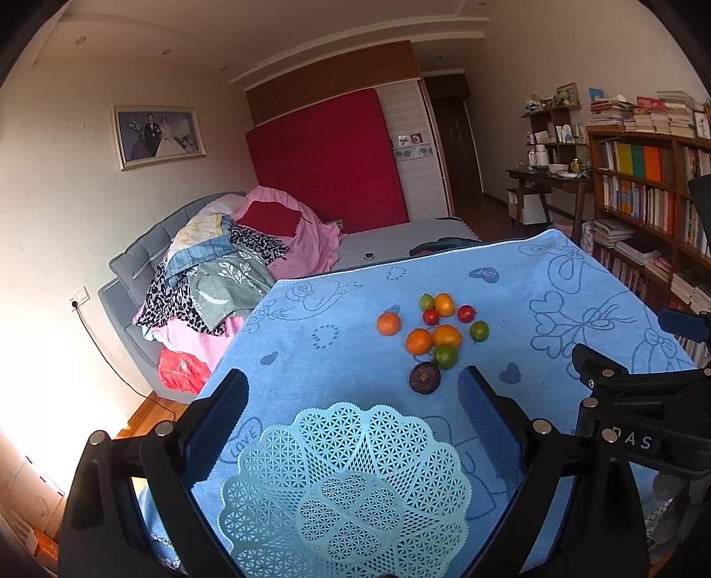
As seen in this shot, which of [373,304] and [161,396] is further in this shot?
[161,396]

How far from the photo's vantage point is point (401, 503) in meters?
0.203

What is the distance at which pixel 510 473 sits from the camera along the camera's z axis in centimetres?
6.1

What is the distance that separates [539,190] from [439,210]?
1.391m

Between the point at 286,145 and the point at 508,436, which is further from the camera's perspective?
the point at 286,145

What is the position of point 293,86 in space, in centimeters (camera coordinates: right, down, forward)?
(-81.4, -283.8, 290.1)

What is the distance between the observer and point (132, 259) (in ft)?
4.201

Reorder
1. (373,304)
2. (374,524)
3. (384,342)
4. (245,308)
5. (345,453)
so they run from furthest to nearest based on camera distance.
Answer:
(245,308)
(373,304)
(384,342)
(345,453)
(374,524)

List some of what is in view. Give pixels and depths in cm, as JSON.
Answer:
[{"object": "pale lattice basket", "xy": [347, 485], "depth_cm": 22.9}, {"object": "blue towel", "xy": [311, 356], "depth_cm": 43.7}]

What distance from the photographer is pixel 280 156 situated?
3.117m

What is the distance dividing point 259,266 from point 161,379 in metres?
0.970

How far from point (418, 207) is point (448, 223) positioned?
1357mm

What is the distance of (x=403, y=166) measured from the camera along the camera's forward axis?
3164 mm

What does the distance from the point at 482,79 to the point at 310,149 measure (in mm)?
2910

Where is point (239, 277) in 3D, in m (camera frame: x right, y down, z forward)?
(-0.490, -0.069, 1.116)

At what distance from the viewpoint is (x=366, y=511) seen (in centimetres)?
19.9

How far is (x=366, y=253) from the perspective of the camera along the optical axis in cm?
188.4

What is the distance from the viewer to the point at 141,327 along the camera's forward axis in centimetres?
126.7
